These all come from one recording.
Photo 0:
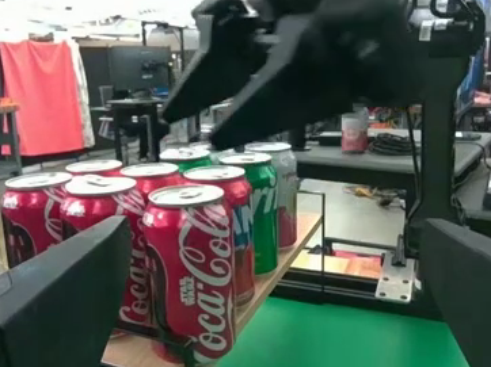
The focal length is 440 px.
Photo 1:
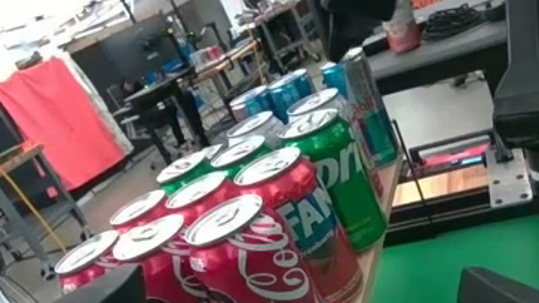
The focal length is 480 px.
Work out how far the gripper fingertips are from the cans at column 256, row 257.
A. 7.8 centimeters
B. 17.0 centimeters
B
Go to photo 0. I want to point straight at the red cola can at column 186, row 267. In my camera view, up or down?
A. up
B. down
B
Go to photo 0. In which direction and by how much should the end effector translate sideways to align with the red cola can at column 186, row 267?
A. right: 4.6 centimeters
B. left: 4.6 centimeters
B
